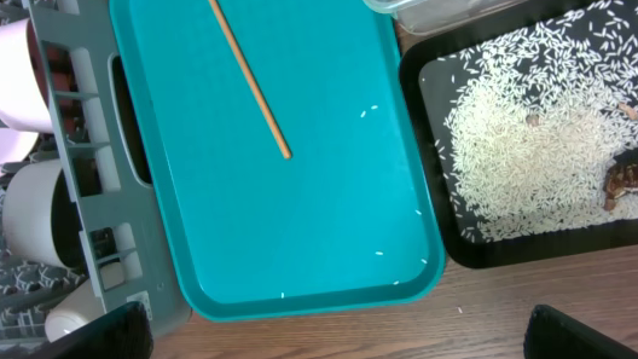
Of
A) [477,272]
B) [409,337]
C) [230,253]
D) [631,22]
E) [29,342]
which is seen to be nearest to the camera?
[631,22]

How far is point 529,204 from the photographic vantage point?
0.32 metres

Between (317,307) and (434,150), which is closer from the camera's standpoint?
(434,150)

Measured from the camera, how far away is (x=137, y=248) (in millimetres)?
426

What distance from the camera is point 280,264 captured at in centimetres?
41.6

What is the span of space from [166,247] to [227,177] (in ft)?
0.38

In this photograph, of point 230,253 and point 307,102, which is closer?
point 307,102

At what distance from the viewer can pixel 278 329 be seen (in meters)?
0.43

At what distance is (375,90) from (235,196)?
0.19m

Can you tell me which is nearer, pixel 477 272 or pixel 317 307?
pixel 477 272

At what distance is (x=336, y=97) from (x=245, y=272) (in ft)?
0.70

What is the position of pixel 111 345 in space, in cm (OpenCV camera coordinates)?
(-4.2, 3.4, 8.1)

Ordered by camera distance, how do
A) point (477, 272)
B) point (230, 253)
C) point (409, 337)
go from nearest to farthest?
point (477, 272), point (409, 337), point (230, 253)

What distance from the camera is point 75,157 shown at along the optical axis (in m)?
0.39

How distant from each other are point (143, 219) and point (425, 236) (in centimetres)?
30.3

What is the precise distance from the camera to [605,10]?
28.0cm

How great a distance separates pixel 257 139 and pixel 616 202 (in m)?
0.32

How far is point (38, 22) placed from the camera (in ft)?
1.25

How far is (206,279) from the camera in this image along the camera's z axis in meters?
0.46

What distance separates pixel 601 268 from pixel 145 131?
46.5 cm

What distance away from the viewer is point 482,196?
1.079ft

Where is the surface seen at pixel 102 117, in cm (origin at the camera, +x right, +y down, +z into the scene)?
(-22.7, -6.5, 42.0)

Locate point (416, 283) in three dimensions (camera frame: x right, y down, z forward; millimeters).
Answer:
(89, 95, 355)
